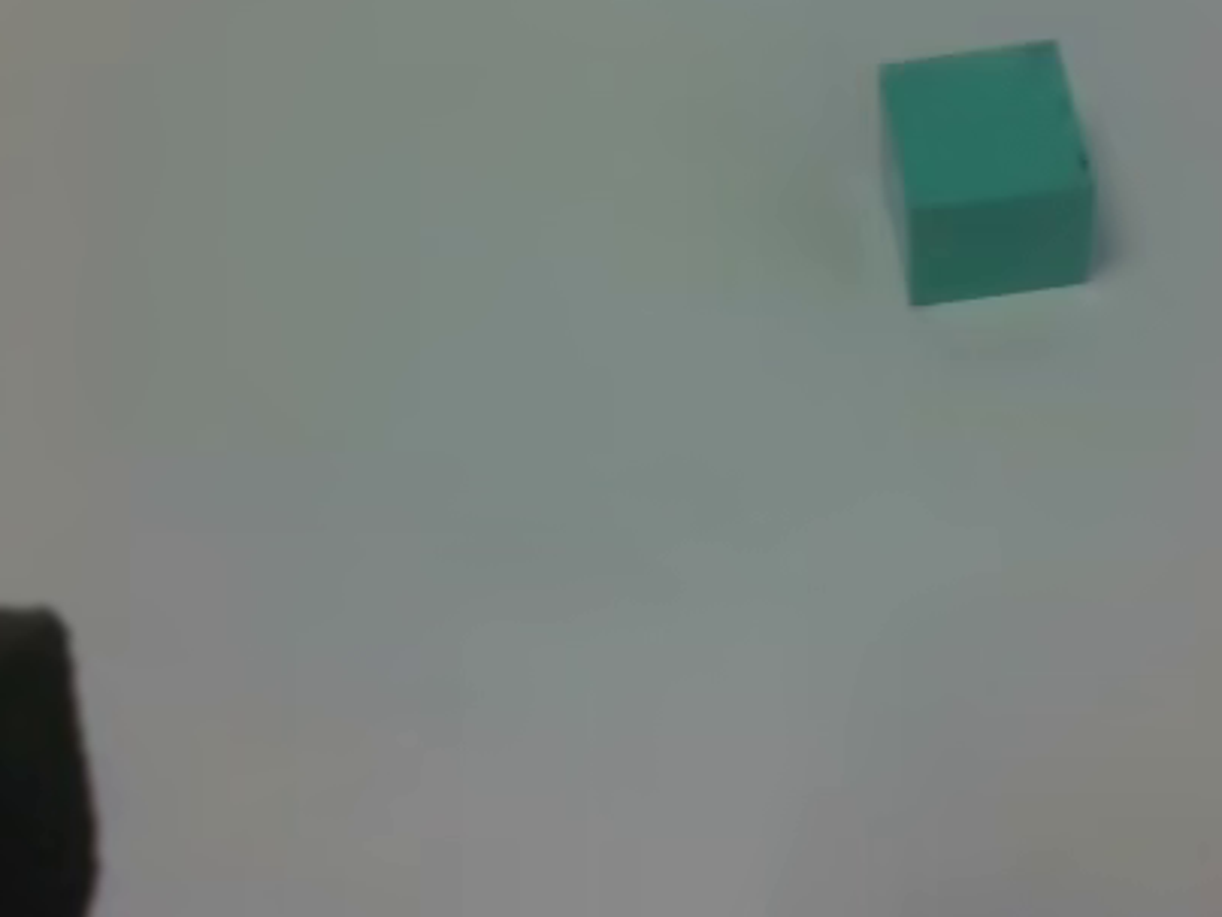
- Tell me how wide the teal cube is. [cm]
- approx. 4.1 centimetres
